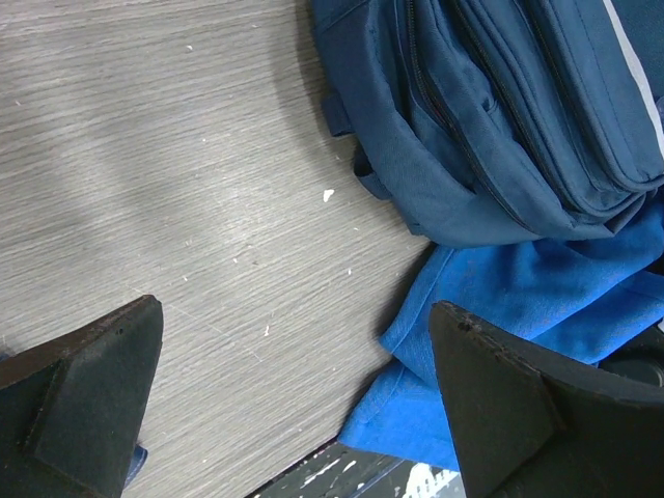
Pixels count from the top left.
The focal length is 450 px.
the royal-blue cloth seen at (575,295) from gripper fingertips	29.7 centimeters
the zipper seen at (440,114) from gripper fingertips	17.0 centimeters
